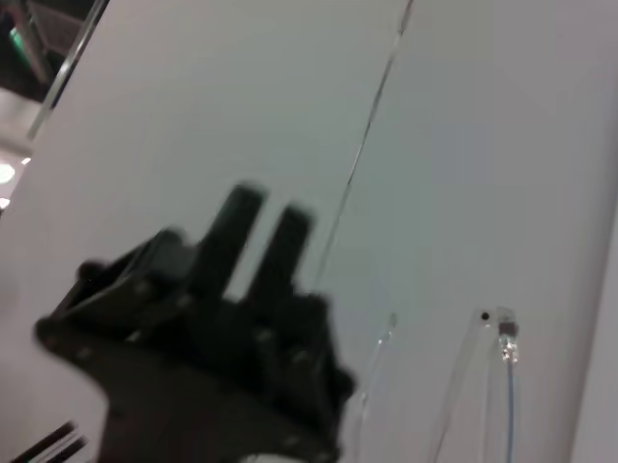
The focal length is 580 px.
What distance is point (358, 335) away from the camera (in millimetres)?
678

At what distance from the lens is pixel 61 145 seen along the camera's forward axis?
0.709m

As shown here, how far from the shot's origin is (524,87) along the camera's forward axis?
2.541ft

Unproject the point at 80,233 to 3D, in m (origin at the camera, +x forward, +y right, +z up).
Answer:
(0.683, -0.263, -0.002)

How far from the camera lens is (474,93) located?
2.513ft

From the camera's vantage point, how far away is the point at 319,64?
29.91 inches

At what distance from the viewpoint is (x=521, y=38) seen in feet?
2.606

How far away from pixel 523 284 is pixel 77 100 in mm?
587

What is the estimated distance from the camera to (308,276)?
0.691 meters

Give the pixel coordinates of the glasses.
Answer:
(487, 366)

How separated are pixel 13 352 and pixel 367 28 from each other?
1.888 feet

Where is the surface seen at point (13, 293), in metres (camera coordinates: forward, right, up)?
(0.652, -0.325, -0.068)

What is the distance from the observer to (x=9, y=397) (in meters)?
0.617

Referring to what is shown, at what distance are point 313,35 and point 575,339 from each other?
1.632ft

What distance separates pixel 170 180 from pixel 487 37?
45.9 cm
